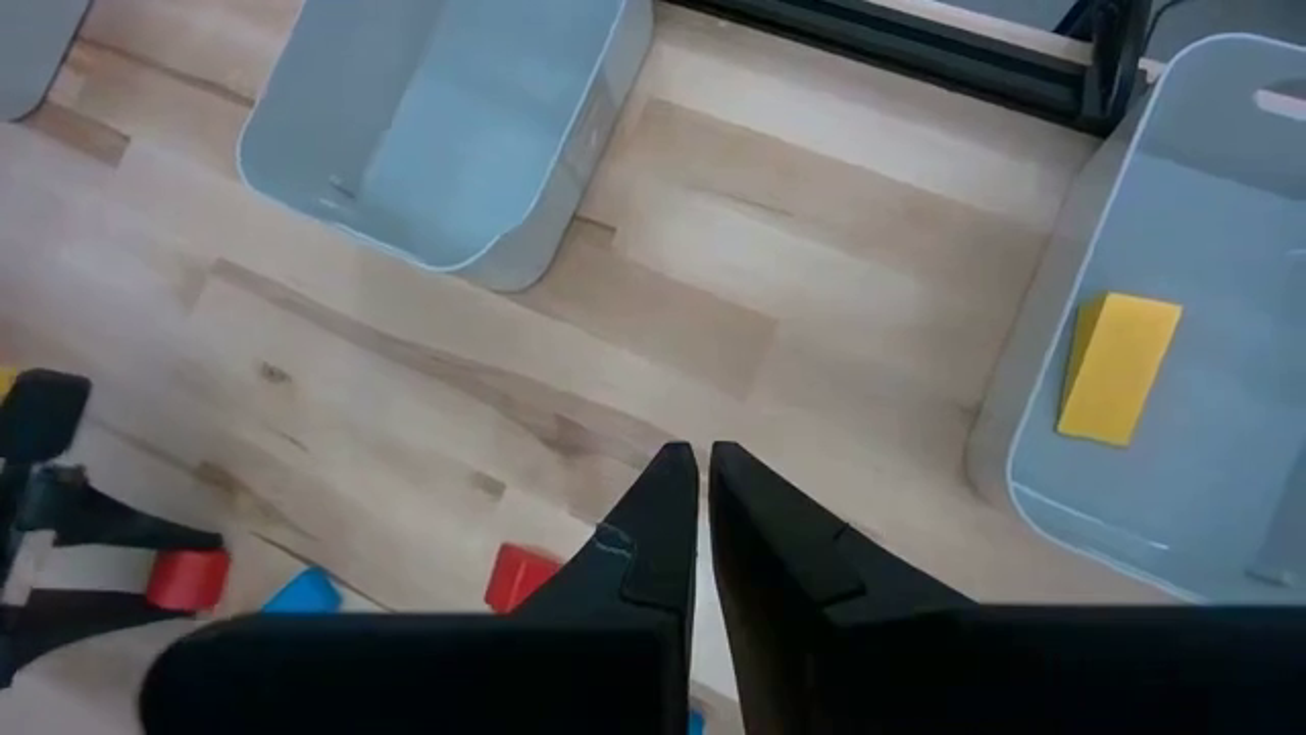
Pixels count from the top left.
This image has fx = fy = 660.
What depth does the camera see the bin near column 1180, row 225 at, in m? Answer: 0.302m.
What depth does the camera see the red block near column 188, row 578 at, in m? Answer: 0.344m.
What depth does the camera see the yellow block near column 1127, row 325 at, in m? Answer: 0.277m.
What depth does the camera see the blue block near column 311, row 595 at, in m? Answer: 0.338m.
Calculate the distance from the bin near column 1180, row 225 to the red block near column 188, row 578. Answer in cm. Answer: 52.0cm.
